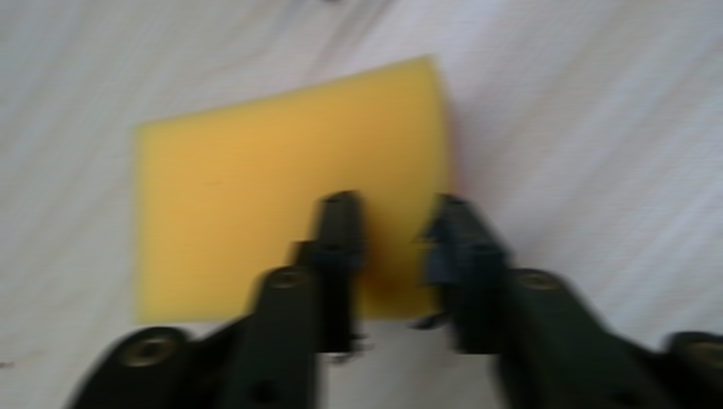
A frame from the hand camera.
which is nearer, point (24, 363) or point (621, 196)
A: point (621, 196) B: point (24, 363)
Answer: A: point (621, 196)
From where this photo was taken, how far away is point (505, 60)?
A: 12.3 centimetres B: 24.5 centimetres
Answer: A: 12.3 centimetres
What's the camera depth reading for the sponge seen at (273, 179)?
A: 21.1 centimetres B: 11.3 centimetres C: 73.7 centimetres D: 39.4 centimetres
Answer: B: 11.3 centimetres
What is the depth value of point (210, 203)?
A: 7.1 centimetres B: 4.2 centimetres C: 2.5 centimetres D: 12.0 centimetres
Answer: D: 12.0 centimetres
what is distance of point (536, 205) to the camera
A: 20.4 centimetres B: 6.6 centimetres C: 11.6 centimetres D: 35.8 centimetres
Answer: C: 11.6 centimetres
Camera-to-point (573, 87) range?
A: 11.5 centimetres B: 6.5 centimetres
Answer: A: 11.5 centimetres
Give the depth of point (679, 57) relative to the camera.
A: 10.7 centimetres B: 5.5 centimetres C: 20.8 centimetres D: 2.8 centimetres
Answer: A: 10.7 centimetres
